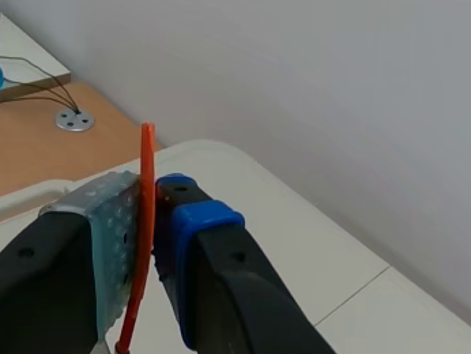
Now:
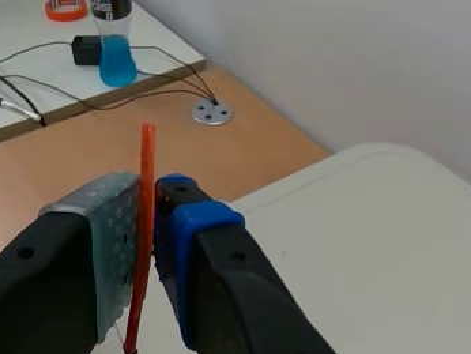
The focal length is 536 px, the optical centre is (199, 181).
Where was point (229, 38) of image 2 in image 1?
[92, 55]
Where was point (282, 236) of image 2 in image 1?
hidden
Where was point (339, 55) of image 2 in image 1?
[184, 73]
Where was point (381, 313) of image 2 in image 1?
hidden
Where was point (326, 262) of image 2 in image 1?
hidden
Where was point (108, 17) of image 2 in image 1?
out of view
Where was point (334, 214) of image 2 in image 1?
hidden
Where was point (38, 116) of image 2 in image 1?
out of view
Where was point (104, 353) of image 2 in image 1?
out of view
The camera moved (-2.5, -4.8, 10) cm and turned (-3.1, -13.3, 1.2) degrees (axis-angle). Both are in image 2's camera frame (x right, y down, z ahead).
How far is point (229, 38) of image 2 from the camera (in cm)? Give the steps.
Same point in image 1: (92, 55)
Lens distortion: small
With the camera's turn undone = (92, 55) rotated by (3.1, 13.3, -1.2) degrees = (214, 28)
Disparity in x = 214 - 229 = -15 px
Pixels from centre = 214 - 199 = 15 px
Depth = (focal length · move right - pixels from centre · move ahead) / disparity = (536 · (-2.5) - 15 · 10) / (-15) = (-1340 - 150) / (-15) = -1490 / (-15) = 99.3 cm
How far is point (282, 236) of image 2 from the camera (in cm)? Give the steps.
Same point in image 1: hidden, so can't triangulate
Estimated depth ≈ 45.5 cm
